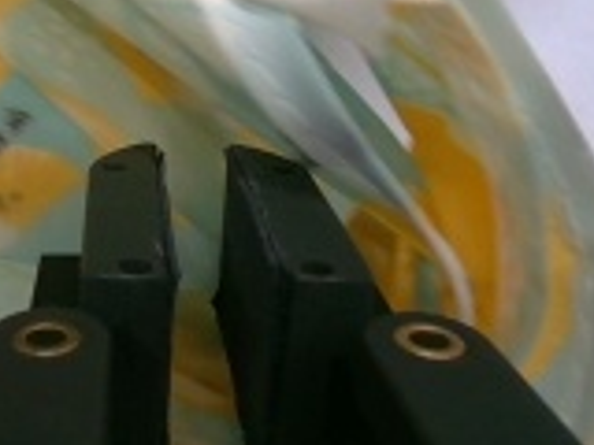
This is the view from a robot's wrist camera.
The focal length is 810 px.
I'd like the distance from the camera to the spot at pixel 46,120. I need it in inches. I'd say 5 inches.
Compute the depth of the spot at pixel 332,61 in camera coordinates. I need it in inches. About 4 inches.
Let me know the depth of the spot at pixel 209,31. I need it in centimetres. Estimated at 9 centimetres.
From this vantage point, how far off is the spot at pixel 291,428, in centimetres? Depth: 8 centimetres.
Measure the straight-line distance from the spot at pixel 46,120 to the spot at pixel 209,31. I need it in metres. The distance is about 0.05 metres.
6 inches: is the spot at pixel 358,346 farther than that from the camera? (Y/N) N
